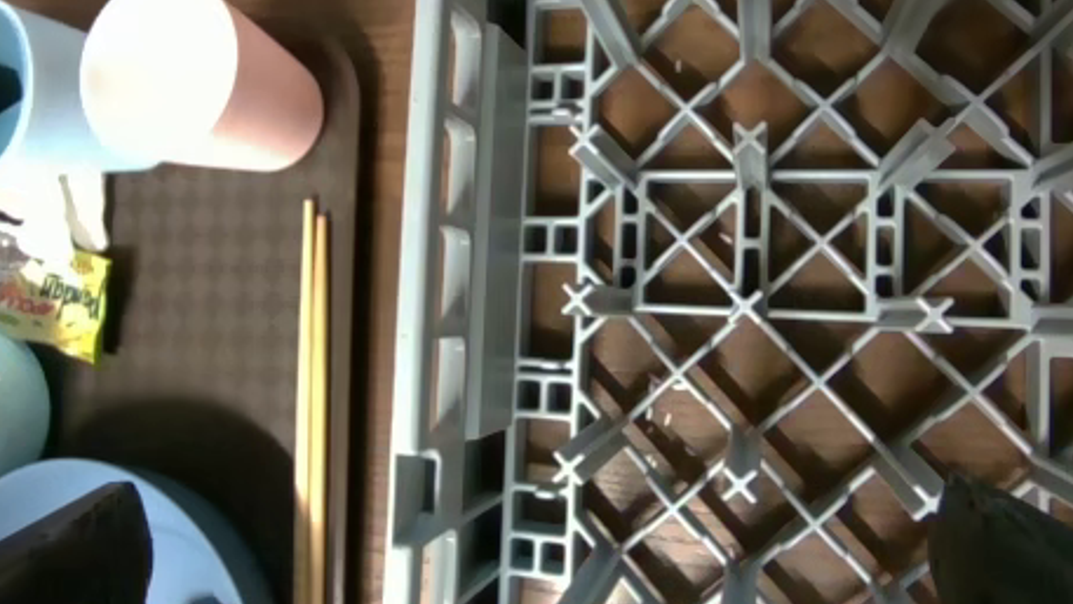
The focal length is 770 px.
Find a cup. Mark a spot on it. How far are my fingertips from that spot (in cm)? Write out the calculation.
Where the fingertips would meet: at (542, 544), depth ~ 9.5 cm
Cup: at (38, 139), depth ~ 32.5 cm
Ahead = object depth - fingertip depth = 32.5 - 9.5 = 23.0 cm
Right of the fingertips ~ -21.7 cm
Down from the fingertips ~ -8.8 cm
Total distance = sqrt(ahead**2 + right**2 + down**2) = sqrt(23.0**2 + (-21.7)**2 + (-8.8)**2) = 32.8 cm
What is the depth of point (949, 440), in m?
0.290
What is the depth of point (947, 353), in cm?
29.0
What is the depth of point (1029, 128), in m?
0.285
